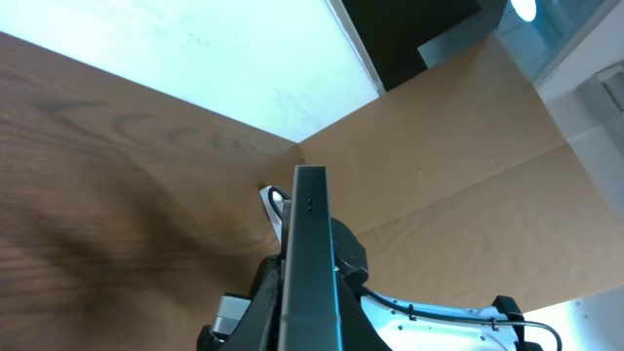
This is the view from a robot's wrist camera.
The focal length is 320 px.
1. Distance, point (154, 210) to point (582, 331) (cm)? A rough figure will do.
Close to 411 cm.
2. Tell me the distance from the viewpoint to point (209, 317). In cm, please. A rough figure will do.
That's 48 cm.
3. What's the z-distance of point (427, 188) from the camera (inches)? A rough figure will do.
Its depth is about 42 in.
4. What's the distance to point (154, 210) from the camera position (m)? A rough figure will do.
Depth: 0.48 m.
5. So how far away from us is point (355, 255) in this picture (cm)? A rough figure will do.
Roughly 31 cm from the viewpoint.
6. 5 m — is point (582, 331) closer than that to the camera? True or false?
True.
